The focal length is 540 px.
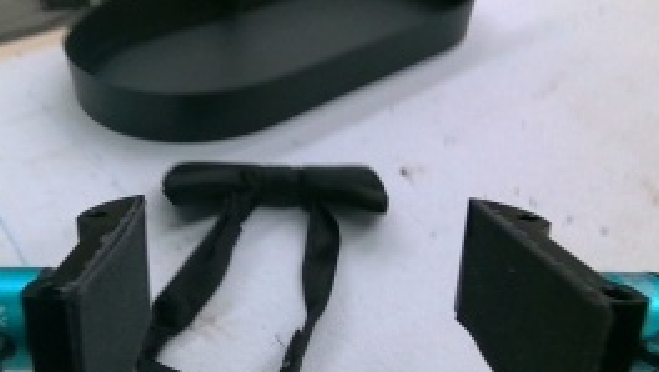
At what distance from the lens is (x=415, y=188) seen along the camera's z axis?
0.871ft

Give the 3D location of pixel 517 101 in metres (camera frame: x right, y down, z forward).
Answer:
(0.108, -0.049, 0.337)

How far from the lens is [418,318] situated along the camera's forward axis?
205mm

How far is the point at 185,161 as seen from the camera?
26.7 centimetres

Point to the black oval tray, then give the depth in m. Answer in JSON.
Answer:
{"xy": [273, 41], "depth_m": 0.379}

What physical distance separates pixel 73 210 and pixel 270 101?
0.372 ft

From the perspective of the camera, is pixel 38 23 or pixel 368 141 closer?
pixel 368 141

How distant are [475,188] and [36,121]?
9.24 inches

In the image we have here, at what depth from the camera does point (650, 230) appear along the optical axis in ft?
0.84

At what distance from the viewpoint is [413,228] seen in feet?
0.80

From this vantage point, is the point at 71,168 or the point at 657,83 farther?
the point at 657,83

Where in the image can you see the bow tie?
[273,188]

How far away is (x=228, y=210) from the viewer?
0.732ft

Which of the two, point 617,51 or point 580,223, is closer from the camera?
point 580,223

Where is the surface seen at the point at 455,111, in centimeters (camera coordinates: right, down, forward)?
(7.0, -4.2, 32.4)

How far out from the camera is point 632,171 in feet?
0.95

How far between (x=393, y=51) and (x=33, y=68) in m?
0.23

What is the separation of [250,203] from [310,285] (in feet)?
0.16

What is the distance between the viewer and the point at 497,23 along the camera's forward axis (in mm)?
426
